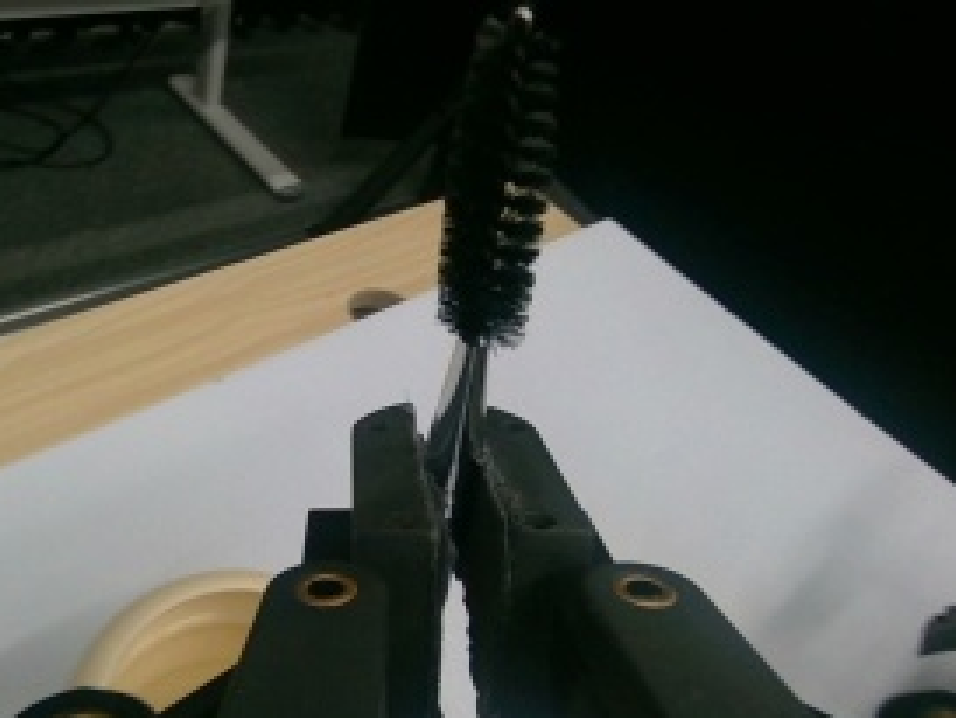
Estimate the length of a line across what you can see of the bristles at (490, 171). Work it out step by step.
Physical size: about 1.2 cm
Endpoints: (451, 165), (551, 182)
Apparent size = sqrt((551 - 451)^2 + (182 - 165)^2) = 101 px
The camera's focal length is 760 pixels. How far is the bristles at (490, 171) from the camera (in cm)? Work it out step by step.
Depth = focal length * physical size / apparent size = 760 * 1.2 / 101 = 9.0 cm
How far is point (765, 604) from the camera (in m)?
0.421
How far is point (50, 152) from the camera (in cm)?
155.6
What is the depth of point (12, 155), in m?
1.522
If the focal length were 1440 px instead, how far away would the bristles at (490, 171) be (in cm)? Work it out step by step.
Depth = focal length * physical size / apparent size = 1440 * 1.2 / 101 = 17.1 cm
